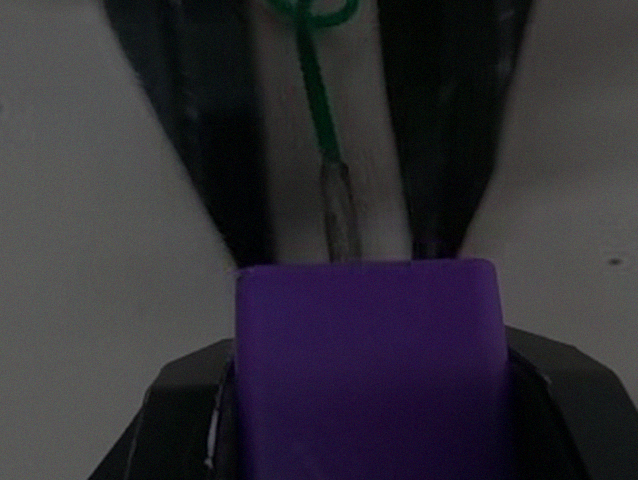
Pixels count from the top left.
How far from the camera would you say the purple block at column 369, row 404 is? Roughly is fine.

78 mm

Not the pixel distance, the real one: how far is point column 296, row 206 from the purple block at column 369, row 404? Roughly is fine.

44 mm

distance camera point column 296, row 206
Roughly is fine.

115 mm

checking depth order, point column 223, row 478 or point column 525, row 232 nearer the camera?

point column 223, row 478

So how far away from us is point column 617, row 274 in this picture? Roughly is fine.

110 mm

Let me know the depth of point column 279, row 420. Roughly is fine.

78 mm

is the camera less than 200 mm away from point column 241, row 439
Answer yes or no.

yes

